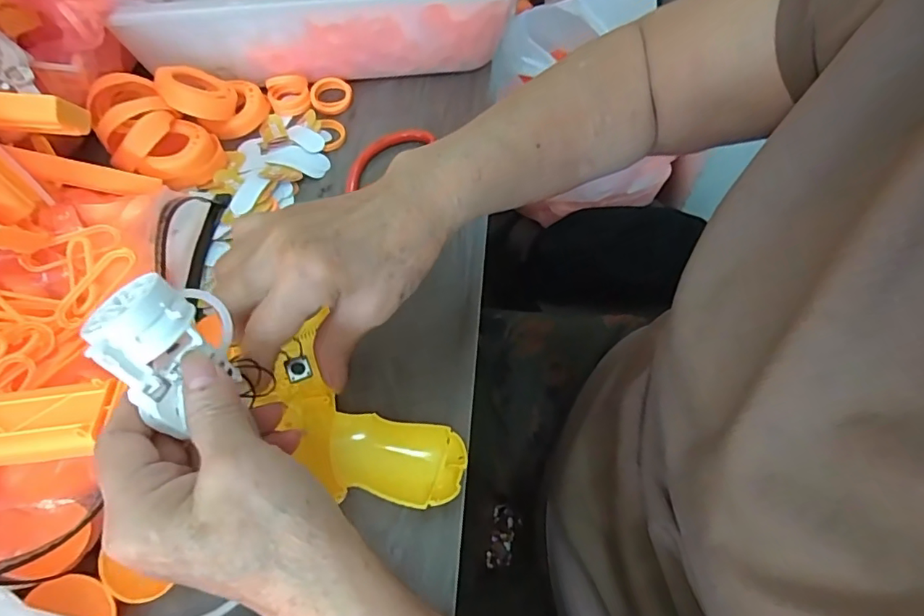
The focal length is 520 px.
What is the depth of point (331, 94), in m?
0.45
